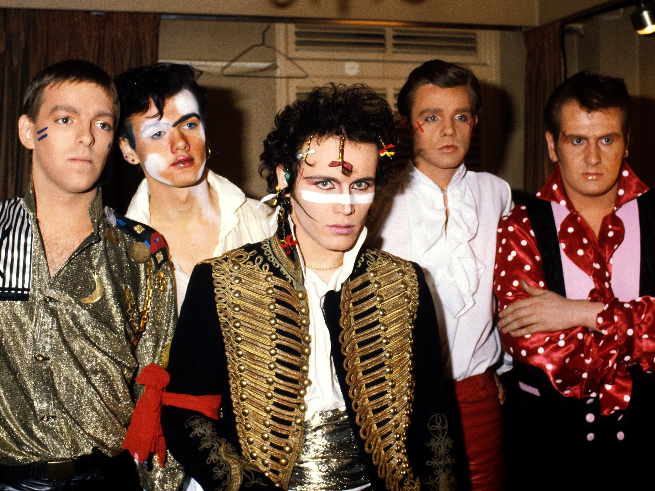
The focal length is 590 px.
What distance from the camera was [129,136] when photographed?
215cm

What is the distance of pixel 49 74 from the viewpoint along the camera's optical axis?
1.88 meters

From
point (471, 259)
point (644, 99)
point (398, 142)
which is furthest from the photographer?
point (644, 99)

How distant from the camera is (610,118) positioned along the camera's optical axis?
213cm

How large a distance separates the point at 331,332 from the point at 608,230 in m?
1.16

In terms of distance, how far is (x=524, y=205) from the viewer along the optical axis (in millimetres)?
2270

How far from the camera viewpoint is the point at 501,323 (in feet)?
7.03

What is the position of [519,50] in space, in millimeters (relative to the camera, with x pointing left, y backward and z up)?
(-1502, -4629, 1522)

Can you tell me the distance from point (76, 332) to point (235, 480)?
733 mm

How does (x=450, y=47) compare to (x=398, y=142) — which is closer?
(x=398, y=142)

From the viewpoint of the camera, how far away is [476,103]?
97.6 inches

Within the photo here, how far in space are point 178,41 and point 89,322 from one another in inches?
109

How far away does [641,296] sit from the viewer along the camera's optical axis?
6.86ft

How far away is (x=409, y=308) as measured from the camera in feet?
5.72

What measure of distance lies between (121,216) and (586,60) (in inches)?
155

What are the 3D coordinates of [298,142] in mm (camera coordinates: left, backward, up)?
(80, -1656, 289)

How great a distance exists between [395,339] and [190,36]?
124 inches

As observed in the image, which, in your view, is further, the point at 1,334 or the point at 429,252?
the point at 429,252

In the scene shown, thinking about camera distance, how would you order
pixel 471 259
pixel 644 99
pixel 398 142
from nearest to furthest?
pixel 398 142, pixel 471 259, pixel 644 99

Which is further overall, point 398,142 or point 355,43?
point 355,43

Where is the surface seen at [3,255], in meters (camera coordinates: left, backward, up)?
(1.01, -1.84, -0.03)

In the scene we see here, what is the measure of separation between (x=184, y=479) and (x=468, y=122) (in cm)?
170

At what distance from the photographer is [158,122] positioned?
6.99 ft
